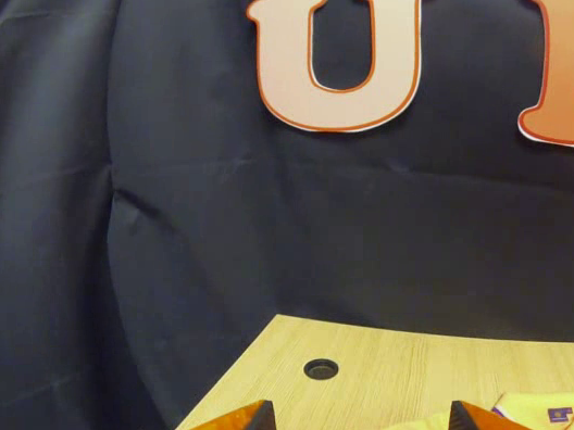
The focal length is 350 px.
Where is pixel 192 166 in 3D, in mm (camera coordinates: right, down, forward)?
(-169, -99, 601)

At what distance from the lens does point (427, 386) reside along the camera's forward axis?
1.398ft

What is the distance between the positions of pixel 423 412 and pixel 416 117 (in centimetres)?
47.1

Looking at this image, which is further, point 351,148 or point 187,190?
point 187,190

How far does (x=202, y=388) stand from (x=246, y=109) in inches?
26.20

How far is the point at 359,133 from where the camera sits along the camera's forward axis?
1.627 feet

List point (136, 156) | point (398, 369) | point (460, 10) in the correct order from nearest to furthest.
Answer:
point (460, 10)
point (398, 369)
point (136, 156)

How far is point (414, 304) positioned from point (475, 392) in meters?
0.204

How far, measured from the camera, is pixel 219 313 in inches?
25.97

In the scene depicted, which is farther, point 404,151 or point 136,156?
point 136,156

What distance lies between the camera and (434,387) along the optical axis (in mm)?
422

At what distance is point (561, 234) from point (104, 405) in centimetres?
93.6

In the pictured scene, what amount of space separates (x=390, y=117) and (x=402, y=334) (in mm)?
426

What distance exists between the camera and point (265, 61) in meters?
0.523

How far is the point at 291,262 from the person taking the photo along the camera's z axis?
61.9cm

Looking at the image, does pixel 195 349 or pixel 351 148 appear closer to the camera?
pixel 351 148

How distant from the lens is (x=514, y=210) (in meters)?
0.427

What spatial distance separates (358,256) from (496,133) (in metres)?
0.313

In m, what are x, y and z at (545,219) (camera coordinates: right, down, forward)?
(0.373, -0.004, 0.408)

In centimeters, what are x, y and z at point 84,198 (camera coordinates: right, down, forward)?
(-38.7, -5.0, 58.0)

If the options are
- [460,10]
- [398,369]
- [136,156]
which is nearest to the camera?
[460,10]

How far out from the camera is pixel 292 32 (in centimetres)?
48.7

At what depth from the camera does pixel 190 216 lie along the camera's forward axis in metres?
0.620
